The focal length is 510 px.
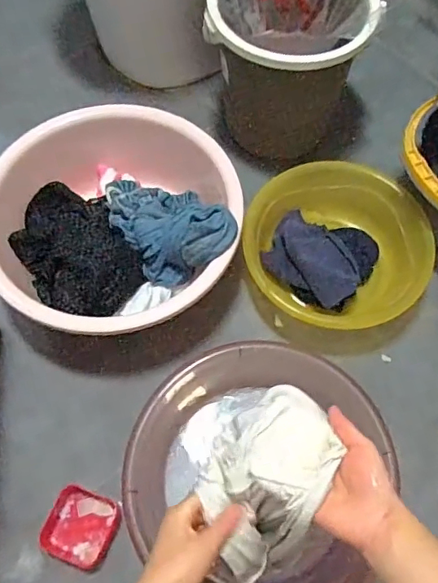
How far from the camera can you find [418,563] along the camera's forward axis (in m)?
0.392

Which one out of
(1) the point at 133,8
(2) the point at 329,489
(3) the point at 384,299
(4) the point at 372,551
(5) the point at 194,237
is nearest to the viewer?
(4) the point at 372,551

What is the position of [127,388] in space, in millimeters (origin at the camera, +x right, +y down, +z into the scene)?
(-156, 166, 880)

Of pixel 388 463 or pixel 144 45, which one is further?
pixel 144 45

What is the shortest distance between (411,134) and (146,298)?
1.595 feet

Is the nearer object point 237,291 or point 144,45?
point 237,291

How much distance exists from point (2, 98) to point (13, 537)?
80.4cm

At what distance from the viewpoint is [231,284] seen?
0.881 m

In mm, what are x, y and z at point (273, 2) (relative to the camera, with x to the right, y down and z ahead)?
(92, -484, 853)

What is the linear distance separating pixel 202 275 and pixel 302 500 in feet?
1.204

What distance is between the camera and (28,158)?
82.4cm

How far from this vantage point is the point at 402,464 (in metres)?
0.807

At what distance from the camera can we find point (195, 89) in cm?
104.7

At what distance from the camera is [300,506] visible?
1.517ft

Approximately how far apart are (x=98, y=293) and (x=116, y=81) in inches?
19.96

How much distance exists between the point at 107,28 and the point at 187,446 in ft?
2.664

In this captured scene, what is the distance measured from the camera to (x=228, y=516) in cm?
49.3

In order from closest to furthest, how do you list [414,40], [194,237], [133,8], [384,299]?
[194,237]
[384,299]
[133,8]
[414,40]

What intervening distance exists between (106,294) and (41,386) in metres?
0.192

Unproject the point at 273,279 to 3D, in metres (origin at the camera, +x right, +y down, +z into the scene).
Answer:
(0.094, -0.021, 0.862)

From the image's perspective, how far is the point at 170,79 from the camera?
104.3cm

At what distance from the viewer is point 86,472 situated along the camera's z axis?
2.666 feet

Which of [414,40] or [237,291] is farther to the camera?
[414,40]
